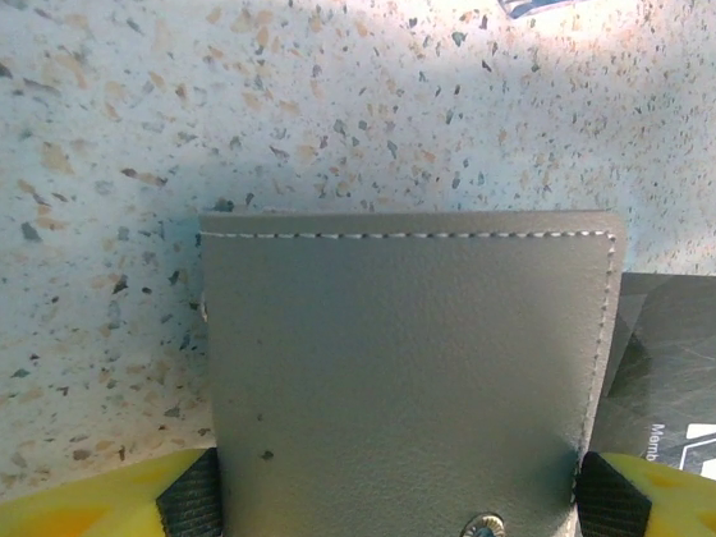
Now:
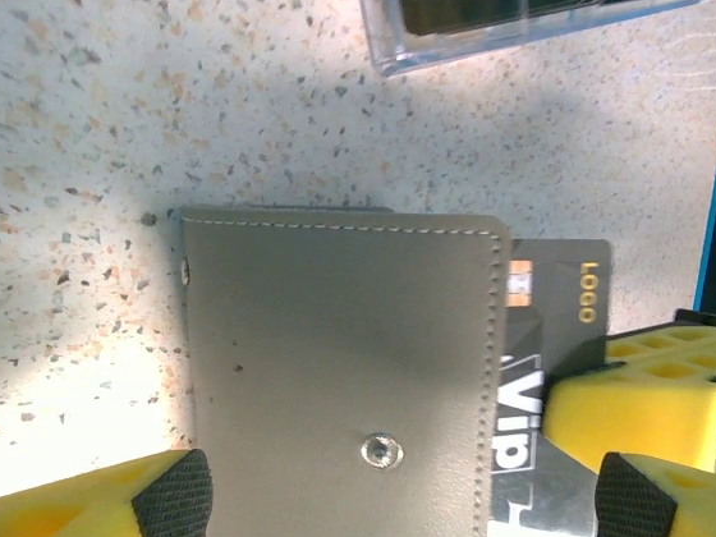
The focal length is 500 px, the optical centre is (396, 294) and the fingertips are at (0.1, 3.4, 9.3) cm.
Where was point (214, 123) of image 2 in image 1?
[305, 80]
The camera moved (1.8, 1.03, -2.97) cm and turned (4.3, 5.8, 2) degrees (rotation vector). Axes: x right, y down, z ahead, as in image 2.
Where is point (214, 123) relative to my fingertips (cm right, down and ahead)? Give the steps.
In image 1: (305, 80)
Lens distortion: small
Without the rotation = (305, 80) rotated by (-4.3, -5.8, -2) degrees = (248, 123)
Parallax in x = 248 − 214 = 34 px
Pixels from centre = 248 − 396 = -148 px
Depth = (focal length × move right − pixels from centre × move ahead) / parallax = (500 × 1.8 − (-148) × (-2.97)) / 34 = (900 − 439.56) / 34 = 460.44 / 34 = 13.5 cm
Right of the camera = (x − centre x) × depth / focal length = (214 − 396) × 13.5 / 500 = -4.9 cm
Down from the camera = (y − centre y) × depth / focal length = (123 − 294) × 13.5 / 500 = -4.6 cm
Offset = (right, down, depth) − fingertips = (-4.9, -4.6, 13.5) − (0.1, 3.4, 9.3) = (-5.0, -8.0, 4.2) cm
Between the fingers? no
